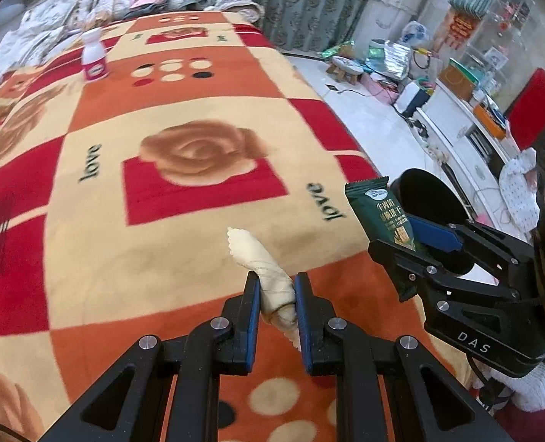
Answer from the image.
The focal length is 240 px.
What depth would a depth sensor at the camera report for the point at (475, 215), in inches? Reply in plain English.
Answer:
The point at (475, 215) sits about 44.2 in away.
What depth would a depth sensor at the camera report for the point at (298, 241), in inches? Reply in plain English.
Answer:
The point at (298, 241) sits about 8.2 in away.
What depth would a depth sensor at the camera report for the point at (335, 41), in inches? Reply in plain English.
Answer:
The point at (335, 41) sits about 69.9 in away.
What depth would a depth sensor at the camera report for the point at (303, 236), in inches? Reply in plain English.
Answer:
The point at (303, 236) sits about 8.3 in away.
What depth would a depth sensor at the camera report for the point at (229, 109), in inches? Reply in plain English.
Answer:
The point at (229, 109) sits about 11.2 in away.
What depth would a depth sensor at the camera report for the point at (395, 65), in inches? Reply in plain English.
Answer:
The point at (395, 65) sits about 55.8 in away.
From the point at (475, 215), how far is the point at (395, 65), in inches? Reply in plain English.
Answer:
approx 51.6 in
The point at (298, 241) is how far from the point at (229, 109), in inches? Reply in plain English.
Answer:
Approximately 7.9 in.
